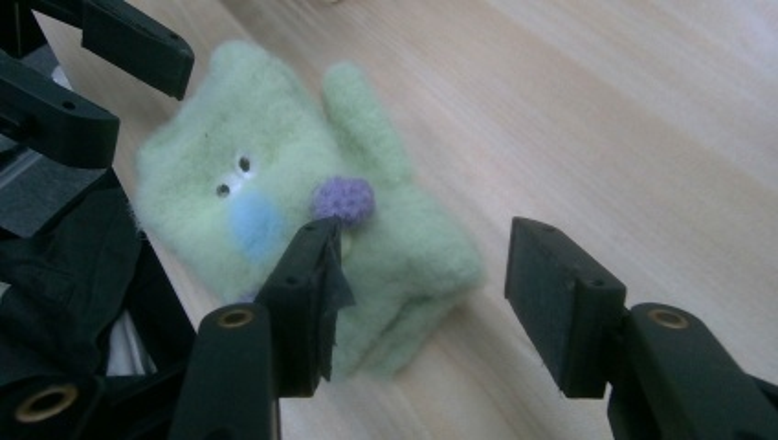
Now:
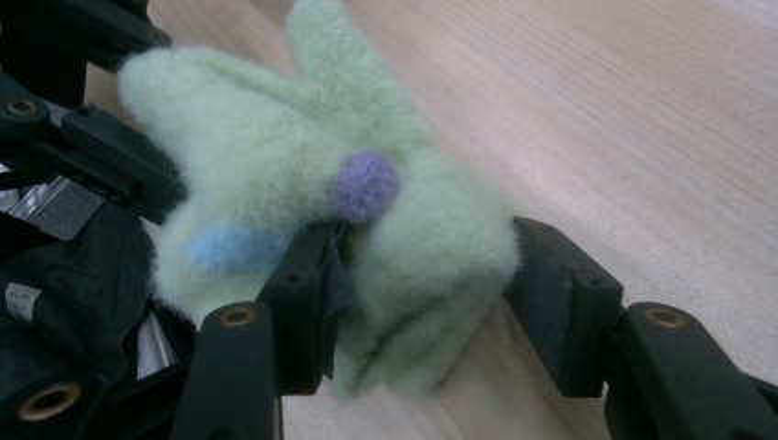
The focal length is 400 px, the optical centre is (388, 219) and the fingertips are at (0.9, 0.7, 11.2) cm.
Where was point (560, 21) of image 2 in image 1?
[510, 90]
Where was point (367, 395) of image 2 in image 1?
[343, 381]
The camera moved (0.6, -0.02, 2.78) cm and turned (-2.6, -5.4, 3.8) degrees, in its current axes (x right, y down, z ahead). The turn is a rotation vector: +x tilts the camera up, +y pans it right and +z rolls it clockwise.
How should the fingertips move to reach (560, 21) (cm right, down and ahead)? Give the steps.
Match in image 1: (510, 90)
Lens distortion: small
Without the rotation = (510, 90) rotated by (2.6, 5.4, -3.8) degrees = (545, 55)
Shift in y = 55 - 21 = 34 px
Pixels from centre = 55 - 219 = -164 px
Depth = (focal length · move down - pixels from centre · move ahead) / shift = (400 · (-0.02) - (-164) · 2.78) / 34 = (-8 - (-455.92)) / 34 = 447.92 / 34 = 13.2 cm
Right of the camera = (x - centre x) · depth / focal length = (560 - 388) · 13.2 / 400 = 5.7 cm
Down from the camera = (y - centre y) · depth / focal length = (21 - 219) · 13.2 / 400 = -6.5 cm
From the fingertips = (right, down, depth) - fingertips = (5.7, -6.5, 13.2) - (0.9, 0.7, 11.2) = (4.8, -7.2, 2.0) cm
If I closed now, would that point be between the fingertips? no
